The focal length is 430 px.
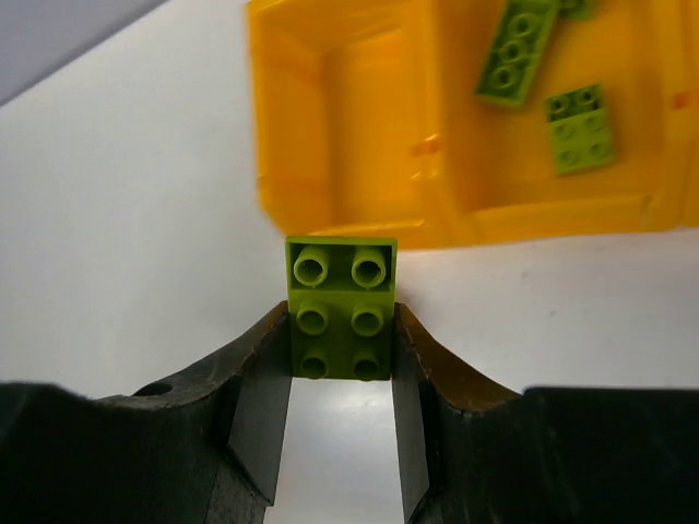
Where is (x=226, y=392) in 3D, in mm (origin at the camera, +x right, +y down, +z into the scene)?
(-23, 24, 76)

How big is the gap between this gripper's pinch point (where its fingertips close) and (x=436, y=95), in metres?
0.141

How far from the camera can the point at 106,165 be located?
48.3 centimetres

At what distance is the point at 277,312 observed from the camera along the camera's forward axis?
5.23 inches

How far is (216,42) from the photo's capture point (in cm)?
39.9

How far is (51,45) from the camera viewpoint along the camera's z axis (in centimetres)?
47.9

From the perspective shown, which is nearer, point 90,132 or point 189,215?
point 189,215

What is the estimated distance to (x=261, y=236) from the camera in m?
0.385

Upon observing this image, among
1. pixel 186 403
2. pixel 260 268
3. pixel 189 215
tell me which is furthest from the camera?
pixel 189 215

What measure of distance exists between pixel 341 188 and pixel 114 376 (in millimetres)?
367

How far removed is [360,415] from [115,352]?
32.0 centimetres

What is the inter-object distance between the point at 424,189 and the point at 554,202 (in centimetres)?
7.3

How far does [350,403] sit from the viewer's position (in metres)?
0.354

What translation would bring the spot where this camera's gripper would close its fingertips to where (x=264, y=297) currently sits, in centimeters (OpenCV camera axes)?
(-7.9, 1.5, 23.9)

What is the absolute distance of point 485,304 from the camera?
300 millimetres

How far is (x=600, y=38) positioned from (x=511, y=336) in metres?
0.195

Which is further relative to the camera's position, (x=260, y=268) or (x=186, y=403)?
(x=260, y=268)

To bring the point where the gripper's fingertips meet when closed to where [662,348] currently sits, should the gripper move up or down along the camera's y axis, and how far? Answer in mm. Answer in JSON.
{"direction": "down", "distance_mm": 35}

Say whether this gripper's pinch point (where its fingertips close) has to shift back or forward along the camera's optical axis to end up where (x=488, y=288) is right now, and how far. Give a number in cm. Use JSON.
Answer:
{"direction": "forward", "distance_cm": 14.9}

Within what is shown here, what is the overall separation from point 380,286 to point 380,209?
204 mm

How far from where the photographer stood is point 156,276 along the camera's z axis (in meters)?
0.453

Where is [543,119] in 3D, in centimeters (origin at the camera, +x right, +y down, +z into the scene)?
(11.9, -9.0, 27.5)

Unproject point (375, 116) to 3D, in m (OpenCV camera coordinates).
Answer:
(0.013, -0.110, 0.328)

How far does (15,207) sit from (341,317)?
0.647m

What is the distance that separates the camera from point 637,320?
0.851 ft

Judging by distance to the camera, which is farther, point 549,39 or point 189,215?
point 189,215

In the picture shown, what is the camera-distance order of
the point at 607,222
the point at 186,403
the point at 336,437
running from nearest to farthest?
the point at 186,403 < the point at 607,222 < the point at 336,437
